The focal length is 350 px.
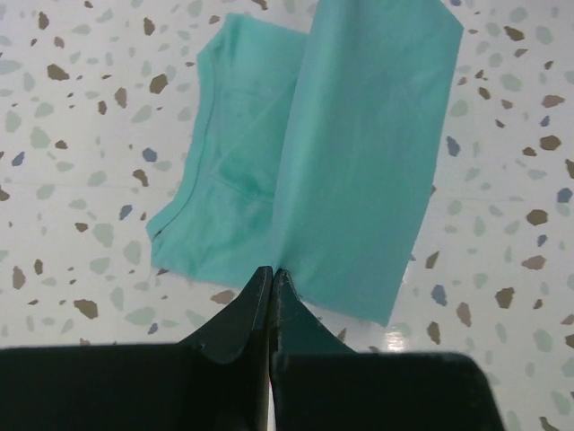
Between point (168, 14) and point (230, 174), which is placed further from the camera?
point (168, 14)

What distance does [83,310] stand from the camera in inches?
12.17

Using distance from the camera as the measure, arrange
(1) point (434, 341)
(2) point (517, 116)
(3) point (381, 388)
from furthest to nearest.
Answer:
(2) point (517, 116)
(1) point (434, 341)
(3) point (381, 388)

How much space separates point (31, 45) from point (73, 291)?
0.247m

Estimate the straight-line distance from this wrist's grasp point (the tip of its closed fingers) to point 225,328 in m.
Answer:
0.065

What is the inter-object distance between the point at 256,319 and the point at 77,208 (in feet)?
0.986

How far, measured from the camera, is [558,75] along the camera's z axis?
0.325m

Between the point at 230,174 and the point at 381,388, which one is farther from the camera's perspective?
the point at 230,174

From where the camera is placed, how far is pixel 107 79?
13.24 inches

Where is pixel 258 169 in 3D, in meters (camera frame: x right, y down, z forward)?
(-0.031, -0.044, 0.315)

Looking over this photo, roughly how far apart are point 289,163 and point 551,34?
338mm

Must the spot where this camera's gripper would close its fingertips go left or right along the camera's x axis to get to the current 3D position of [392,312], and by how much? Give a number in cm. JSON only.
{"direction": "right", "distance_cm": 9.4}

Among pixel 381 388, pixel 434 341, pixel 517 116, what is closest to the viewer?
pixel 381 388

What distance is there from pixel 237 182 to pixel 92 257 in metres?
0.148

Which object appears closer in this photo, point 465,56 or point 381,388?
point 381,388

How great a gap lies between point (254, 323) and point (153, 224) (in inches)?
10.14

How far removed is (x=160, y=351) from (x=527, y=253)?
35.1 centimetres

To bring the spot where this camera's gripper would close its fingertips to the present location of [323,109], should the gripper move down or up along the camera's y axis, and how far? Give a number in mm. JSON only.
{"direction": "up", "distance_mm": 75}

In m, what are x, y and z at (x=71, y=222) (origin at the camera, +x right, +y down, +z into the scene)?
(-0.204, 0.004, 0.319)

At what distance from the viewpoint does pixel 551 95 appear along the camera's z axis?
323mm

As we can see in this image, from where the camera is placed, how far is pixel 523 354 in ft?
0.968

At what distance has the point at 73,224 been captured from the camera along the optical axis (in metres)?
0.319

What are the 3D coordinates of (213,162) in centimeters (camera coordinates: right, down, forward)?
(-7.3, -5.1, 32.2)

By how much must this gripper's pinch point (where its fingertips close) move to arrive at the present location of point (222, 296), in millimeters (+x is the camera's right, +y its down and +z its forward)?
(-53, 45, 159)

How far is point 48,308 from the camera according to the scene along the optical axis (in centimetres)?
31.0

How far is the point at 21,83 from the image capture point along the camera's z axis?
338 millimetres

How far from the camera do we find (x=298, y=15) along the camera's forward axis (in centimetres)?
34.0
